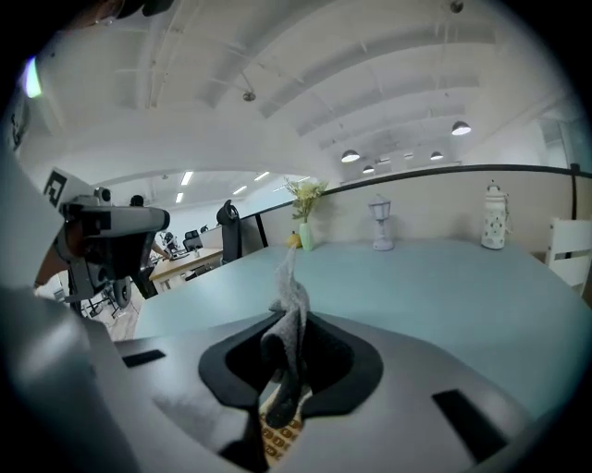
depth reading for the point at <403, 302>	8 in
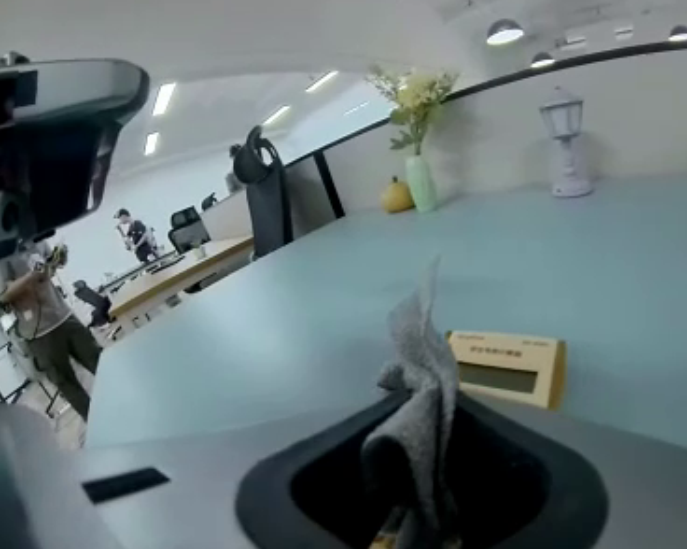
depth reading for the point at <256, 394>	9 in
